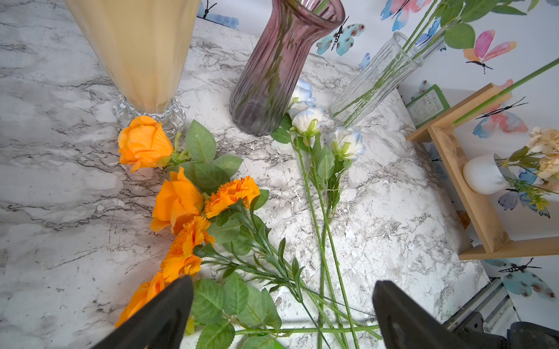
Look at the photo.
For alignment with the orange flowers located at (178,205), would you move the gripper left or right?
left

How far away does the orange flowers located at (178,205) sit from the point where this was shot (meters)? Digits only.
0.232

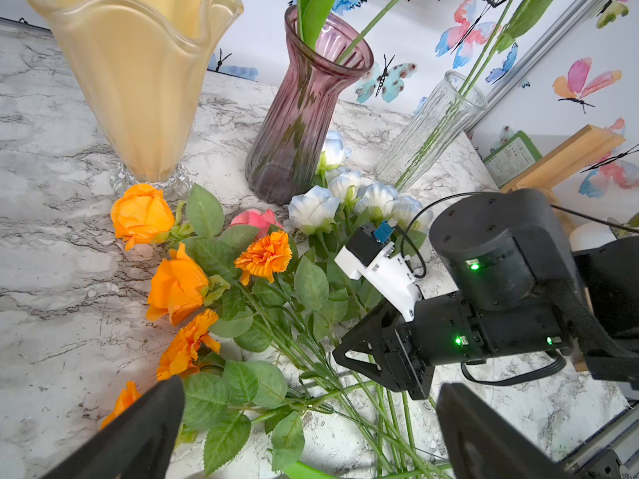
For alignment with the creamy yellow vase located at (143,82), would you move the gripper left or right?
left

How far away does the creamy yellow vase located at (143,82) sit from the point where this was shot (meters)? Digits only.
0.205

